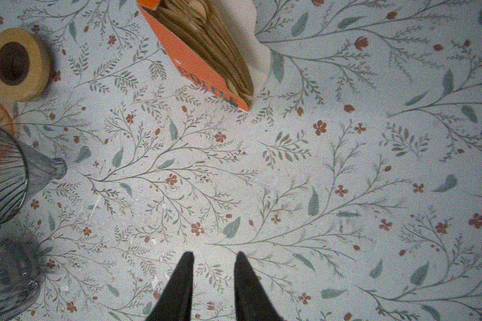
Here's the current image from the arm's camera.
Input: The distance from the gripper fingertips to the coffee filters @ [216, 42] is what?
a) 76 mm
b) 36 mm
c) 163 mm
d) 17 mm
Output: c) 163 mm
